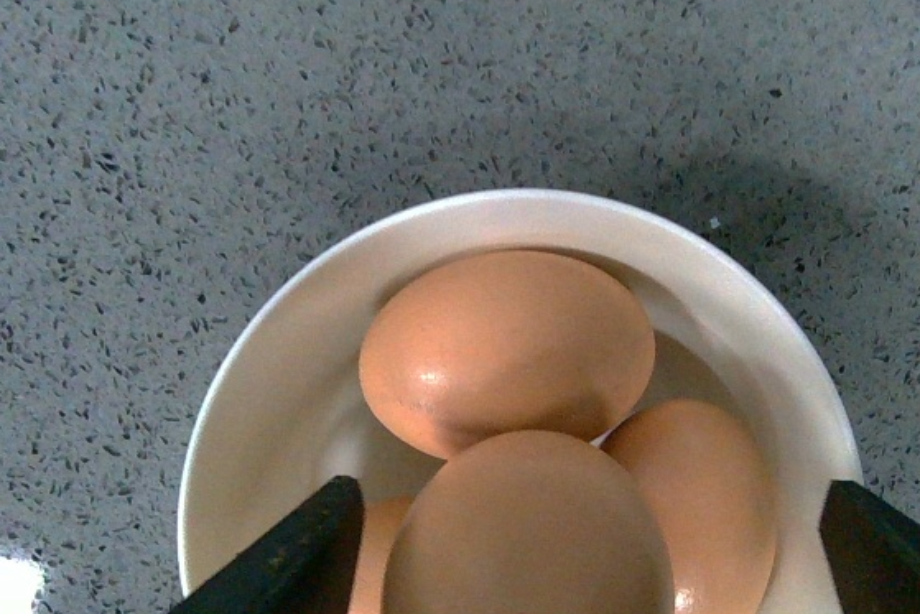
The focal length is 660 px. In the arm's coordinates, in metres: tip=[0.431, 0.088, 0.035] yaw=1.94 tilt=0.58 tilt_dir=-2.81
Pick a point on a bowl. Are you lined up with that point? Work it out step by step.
Bowl: pixel (287, 423)
Where the gripper would land: (578, 497)
Error right in the picture ≈ -0.055 m
Error up in the picture ≈ 0.008 m
Picture right, in the arm's axes = (cos(yaw), sin(yaw)) = (cos(1.94), sin(1.94)) = (-0.361, 0.933)
Picture up, in the arm's axes = (-sin(yaw), cos(yaw)) = (-0.933, -0.361)
Move = error right × picture right + error up × picture up = -0.055 × (-0.361, 0.933) + 0.008 × (-0.933, -0.361) = (0.012, -0.054) m
Goal = tip + move = (0.431, 0.088) + (0.012, -0.054) = (0.443, 0.034) m
Distance to move = √(0.012² + (-0.054)²) = 0.055 m
Lined up (within 0.02 m)? 0.055 ≥ 0.02, so no
